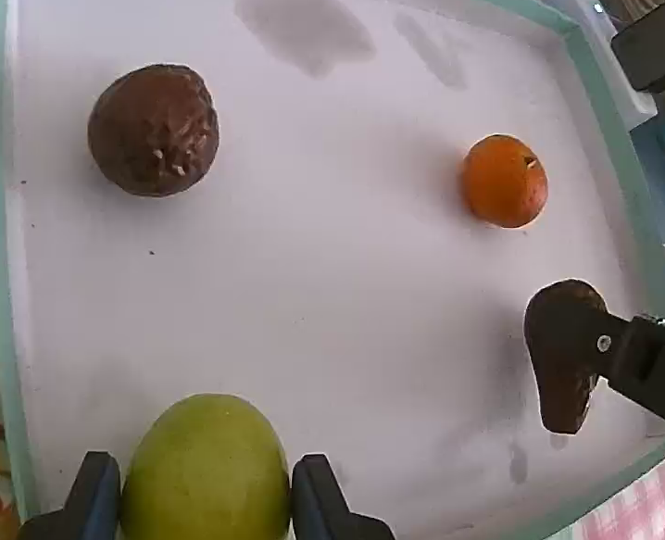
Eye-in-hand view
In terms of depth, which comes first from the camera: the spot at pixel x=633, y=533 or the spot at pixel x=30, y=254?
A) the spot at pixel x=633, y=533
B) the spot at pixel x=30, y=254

B)

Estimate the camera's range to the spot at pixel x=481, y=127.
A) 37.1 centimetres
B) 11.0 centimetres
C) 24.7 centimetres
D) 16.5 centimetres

C)

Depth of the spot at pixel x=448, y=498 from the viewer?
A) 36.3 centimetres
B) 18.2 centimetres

B)

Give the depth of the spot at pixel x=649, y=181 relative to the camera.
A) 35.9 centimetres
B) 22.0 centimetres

A)

